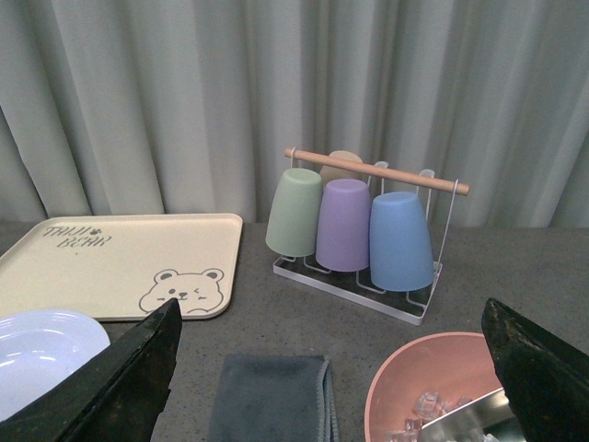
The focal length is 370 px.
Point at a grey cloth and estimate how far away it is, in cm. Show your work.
Location: (272, 398)
Edges: (215, 398), (332, 398)
Apparent size = 332 - 215 = 117 px
True size ≈ 12.2 cm
Distance from the camera = focal length · true size / apparent size = 370 · 12.2 / 117 = 38.6 cm
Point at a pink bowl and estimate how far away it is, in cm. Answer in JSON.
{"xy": [451, 364], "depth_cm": 34.0}
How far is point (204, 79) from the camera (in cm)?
57.7
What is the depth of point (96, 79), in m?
0.57
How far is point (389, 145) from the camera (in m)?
0.69
